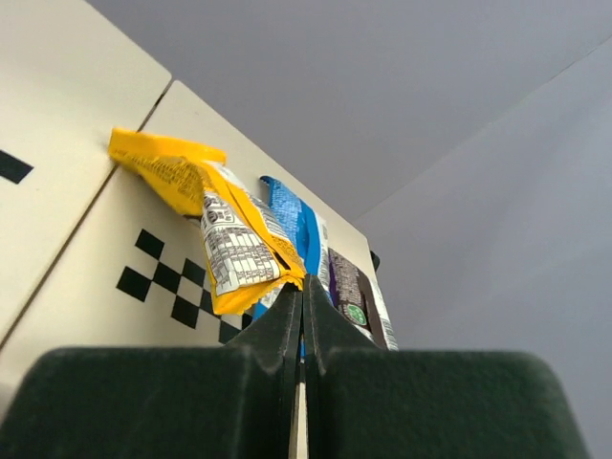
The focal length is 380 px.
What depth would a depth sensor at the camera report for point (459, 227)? About 589 mm
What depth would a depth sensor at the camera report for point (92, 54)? About 216 mm
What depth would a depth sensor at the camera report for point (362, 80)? About 506 mm
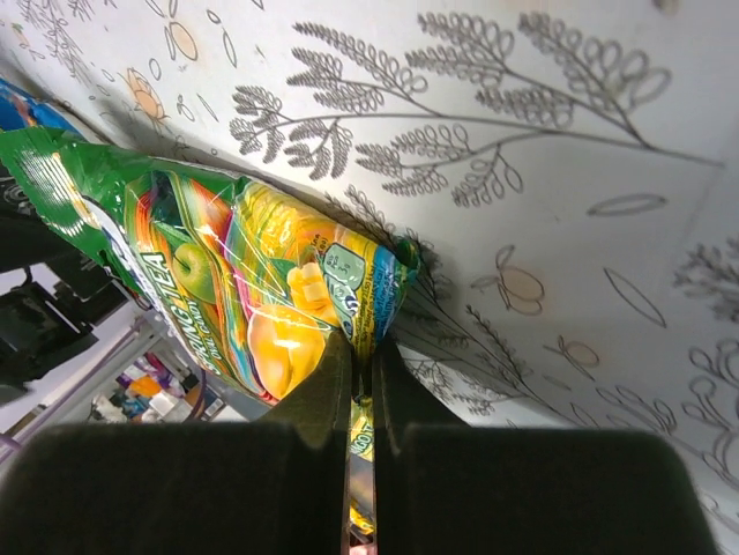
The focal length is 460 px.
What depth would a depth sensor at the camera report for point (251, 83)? About 105 mm
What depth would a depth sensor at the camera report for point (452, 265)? About 103 mm
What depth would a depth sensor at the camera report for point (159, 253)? About 149 mm
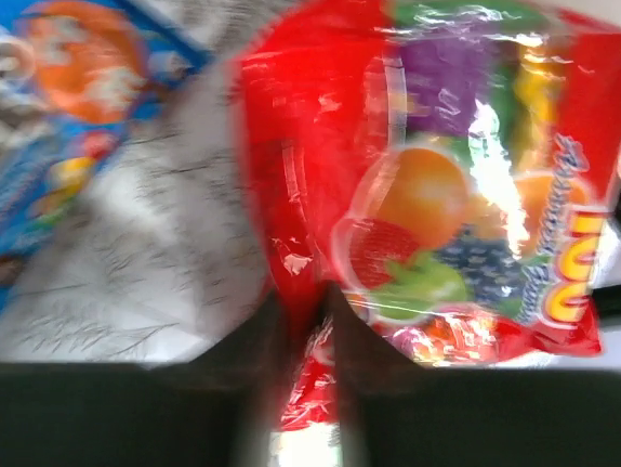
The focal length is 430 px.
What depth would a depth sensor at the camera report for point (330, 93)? About 111 mm
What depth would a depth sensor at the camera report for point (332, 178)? About 121 mm
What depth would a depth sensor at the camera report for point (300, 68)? About 104 mm
